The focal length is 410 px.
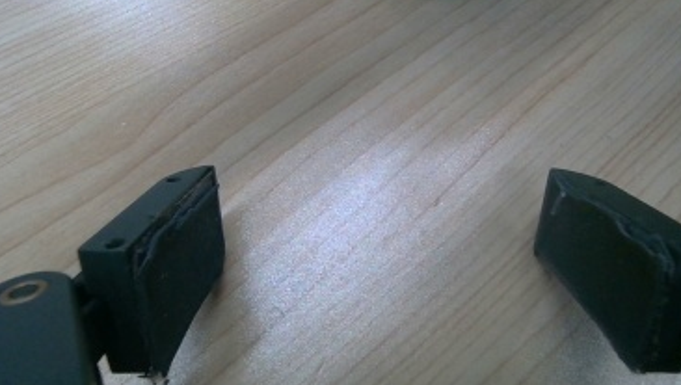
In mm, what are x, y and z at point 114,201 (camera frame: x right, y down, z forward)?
(-60, 2, 109)

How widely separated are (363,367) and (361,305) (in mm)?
14

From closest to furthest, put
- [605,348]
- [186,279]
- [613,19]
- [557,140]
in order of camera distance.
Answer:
[186,279]
[605,348]
[557,140]
[613,19]

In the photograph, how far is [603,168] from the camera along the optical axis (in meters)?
0.11

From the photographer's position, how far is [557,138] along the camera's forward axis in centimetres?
11.5

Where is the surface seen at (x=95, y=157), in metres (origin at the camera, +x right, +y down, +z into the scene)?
(-0.068, -0.010, 0.115)

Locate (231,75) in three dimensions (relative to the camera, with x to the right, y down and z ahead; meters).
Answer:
(-0.034, -0.036, 0.127)

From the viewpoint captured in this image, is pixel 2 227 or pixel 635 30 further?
pixel 635 30

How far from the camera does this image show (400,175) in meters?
0.11

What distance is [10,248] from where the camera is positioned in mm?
104

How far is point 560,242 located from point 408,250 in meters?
0.04

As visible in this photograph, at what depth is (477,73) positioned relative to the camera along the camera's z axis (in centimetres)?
12.6

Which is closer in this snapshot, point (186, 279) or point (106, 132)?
point (186, 279)

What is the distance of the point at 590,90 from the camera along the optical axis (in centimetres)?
12.3

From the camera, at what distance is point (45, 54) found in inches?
5.17

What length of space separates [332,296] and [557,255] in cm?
5.2

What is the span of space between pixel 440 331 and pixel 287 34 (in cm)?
10.2

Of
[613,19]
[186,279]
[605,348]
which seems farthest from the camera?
[613,19]

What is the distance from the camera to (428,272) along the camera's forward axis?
0.10 metres

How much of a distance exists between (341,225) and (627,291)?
0.07m

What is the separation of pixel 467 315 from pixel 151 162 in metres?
0.09

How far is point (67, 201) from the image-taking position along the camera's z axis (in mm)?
109
